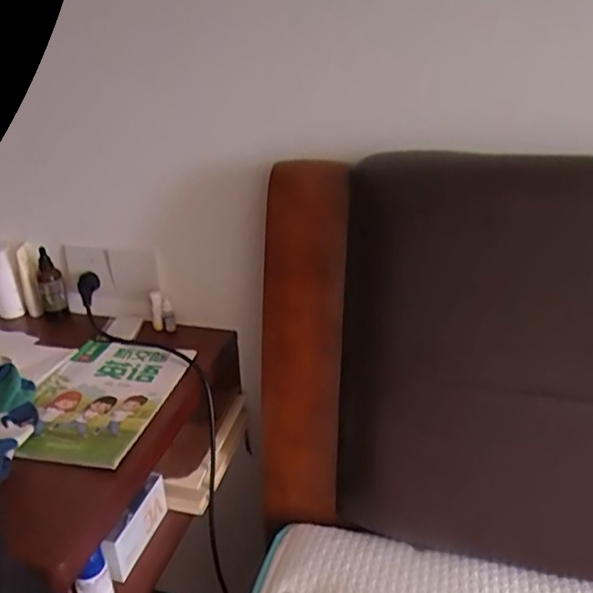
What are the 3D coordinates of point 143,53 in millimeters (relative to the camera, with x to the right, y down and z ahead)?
(-232, -369, 863)

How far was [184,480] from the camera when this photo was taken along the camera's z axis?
833mm

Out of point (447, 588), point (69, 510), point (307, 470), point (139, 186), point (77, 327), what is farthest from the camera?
point (77, 327)

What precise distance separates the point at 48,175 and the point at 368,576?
2.611ft

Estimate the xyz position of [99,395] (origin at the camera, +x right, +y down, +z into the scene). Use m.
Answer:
(-0.277, 0.139, 0.798)

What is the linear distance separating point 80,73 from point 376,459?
0.753 metres

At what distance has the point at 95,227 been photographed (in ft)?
3.152

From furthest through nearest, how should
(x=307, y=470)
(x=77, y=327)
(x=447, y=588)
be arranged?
1. (x=77, y=327)
2. (x=307, y=470)
3. (x=447, y=588)

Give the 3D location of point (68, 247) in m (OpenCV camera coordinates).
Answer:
(-0.393, -0.084, 0.977)

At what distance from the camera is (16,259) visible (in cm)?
97.8

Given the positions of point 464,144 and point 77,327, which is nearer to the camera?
point 464,144

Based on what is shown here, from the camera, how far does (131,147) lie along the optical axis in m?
0.906

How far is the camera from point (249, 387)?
97.1 centimetres

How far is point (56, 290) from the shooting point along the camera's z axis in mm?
983

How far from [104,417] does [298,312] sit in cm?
29.1

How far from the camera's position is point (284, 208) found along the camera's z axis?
751 millimetres

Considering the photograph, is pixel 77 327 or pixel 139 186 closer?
pixel 139 186

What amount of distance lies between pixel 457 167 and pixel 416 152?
5.5 centimetres

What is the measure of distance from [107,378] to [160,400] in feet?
0.350

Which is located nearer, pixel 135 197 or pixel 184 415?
pixel 184 415

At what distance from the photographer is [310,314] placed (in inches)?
29.59

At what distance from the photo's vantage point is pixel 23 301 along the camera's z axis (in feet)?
3.254

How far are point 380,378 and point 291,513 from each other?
0.866 feet
